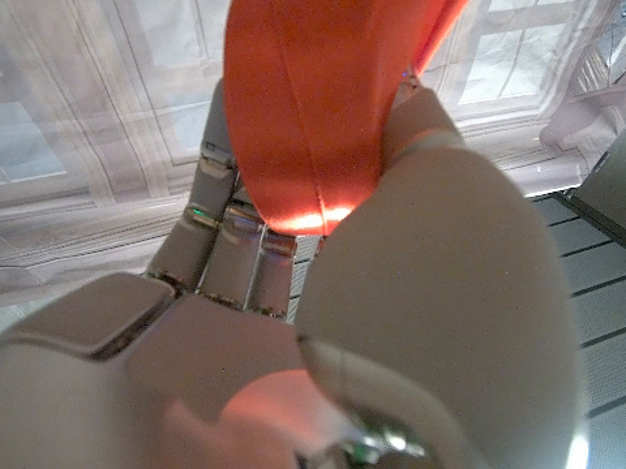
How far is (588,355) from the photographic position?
1318 mm

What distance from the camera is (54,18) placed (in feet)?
1.131

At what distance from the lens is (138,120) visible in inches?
17.46

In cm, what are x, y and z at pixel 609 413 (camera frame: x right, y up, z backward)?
(112.2, -63.3, -116.7)

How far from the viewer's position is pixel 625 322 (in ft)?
4.667

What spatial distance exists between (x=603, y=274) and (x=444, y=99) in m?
1.677

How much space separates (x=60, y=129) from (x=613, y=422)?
72.78 inches

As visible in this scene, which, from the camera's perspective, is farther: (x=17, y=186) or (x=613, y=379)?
(x=613, y=379)

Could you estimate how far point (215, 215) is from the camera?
101 millimetres

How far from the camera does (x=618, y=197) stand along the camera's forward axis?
175.3cm

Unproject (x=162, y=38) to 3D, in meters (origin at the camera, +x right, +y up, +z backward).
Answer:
(-0.207, 0.248, -0.392)

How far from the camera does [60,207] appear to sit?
1.585ft

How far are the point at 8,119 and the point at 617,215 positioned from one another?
255.2 cm

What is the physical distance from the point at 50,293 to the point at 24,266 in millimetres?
79

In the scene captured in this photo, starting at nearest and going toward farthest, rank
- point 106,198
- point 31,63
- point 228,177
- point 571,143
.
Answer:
point 228,177 → point 31,63 → point 106,198 → point 571,143

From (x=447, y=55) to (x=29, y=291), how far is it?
3.011 feet

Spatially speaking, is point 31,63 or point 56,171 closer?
point 31,63

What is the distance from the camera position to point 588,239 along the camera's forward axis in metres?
1.789

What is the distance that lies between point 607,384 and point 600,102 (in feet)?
3.682

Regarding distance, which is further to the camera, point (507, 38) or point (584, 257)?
point (584, 257)

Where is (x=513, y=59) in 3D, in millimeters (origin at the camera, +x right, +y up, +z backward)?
(367, 299, -575)

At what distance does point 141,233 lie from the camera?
1.838 ft

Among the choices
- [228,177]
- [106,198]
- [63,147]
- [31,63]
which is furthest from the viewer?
[106,198]
